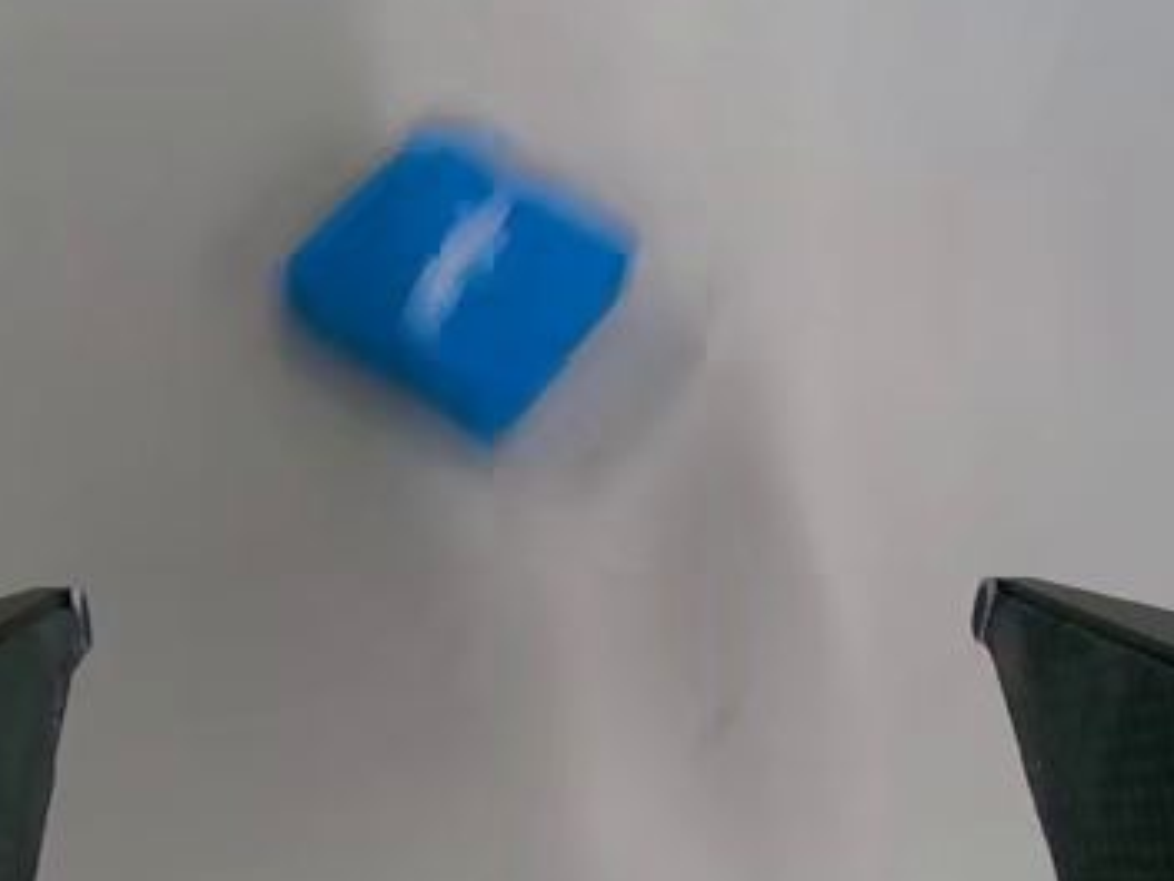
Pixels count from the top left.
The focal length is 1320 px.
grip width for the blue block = 3.2 centimeters
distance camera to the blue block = 15.5 centimeters
